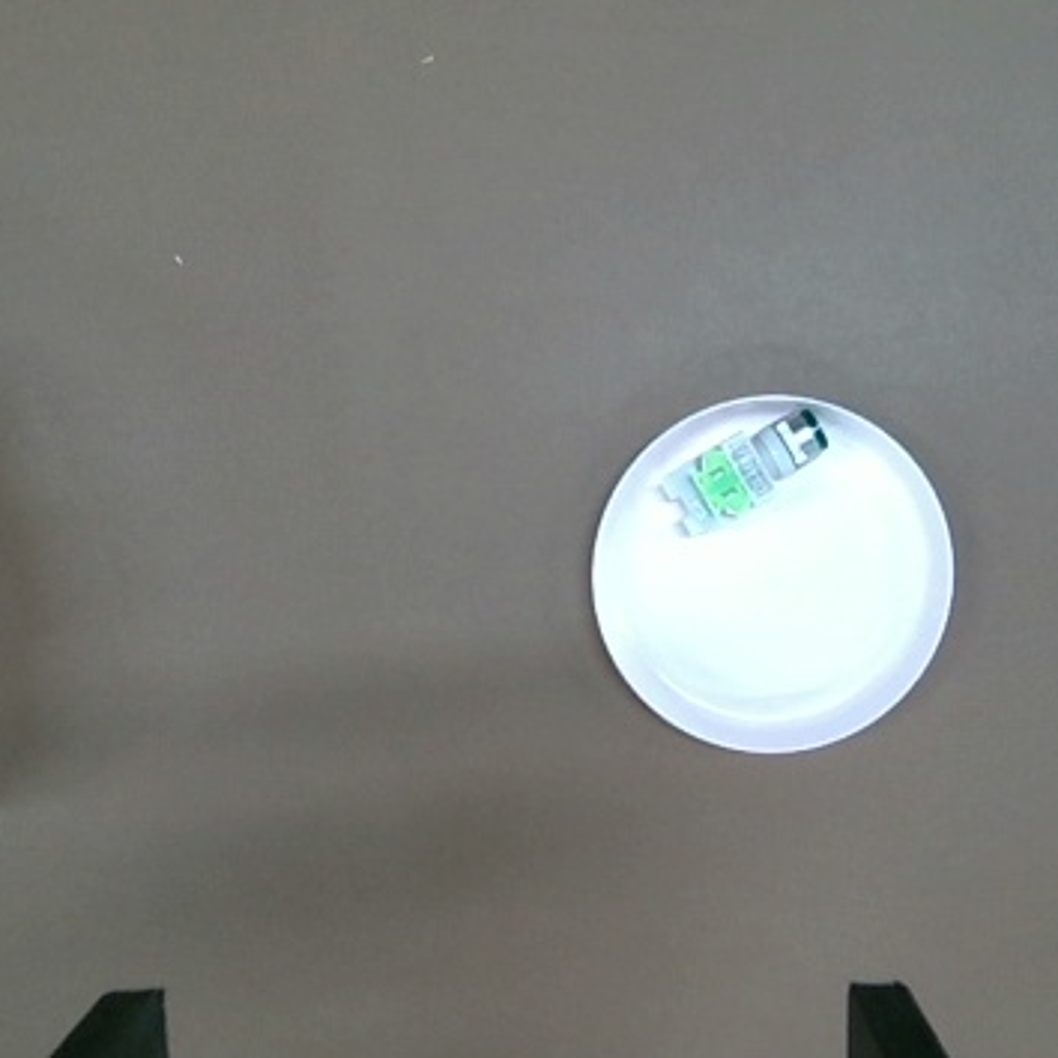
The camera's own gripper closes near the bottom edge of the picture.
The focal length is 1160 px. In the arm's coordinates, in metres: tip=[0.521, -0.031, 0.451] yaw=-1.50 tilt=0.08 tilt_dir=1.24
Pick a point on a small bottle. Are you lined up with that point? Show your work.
Small bottle: at (727, 479)
Going straight down, the gripper lands at: (614, 629)
Gap right in the picture ≈ 0.059 m
Gap up in the picture ≈ 0.076 m
Picture right, in the arm's axes = (cos(yaw), sin(yaw)) = (cos(-1.50), sin(-1.50)) = (0.071, -0.997)
Picture up, in the arm's axes = (-sin(yaw), cos(yaw)) = (0.997, 0.071)
Move = gap right · picture right + gap up · picture up = 0.059 · (0.071, -0.997) + 0.076 · (0.997, 0.071) = (0.080, -0.053) m
New position = tip + move = (0.521, -0.031) + (0.080, -0.053) = (0.601, -0.084) m
Length of the move = √(0.080² + (-0.053)²) = 0.096 m
Lined up (within 0.02 m)? 0.096 ≥ 0.02, so no
